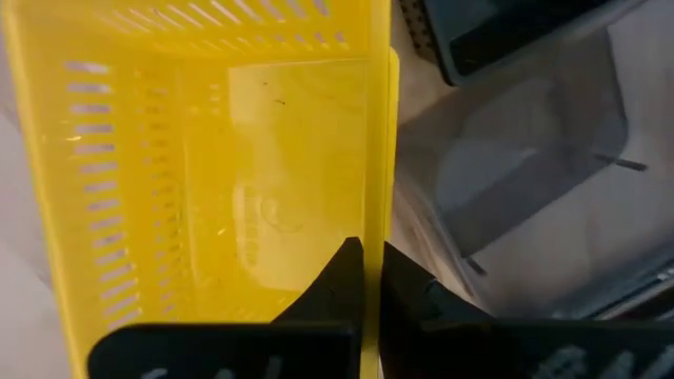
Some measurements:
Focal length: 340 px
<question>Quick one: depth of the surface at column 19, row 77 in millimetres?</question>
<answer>about 111 millimetres</answer>
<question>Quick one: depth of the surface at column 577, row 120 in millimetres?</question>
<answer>about 254 millimetres</answer>
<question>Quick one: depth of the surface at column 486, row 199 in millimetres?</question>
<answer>about 262 millimetres</answer>
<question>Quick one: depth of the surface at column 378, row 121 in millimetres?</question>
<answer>about 80 millimetres</answer>
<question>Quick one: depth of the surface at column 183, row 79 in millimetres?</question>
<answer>about 178 millimetres</answer>
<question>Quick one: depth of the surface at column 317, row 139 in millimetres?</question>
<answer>about 182 millimetres</answer>
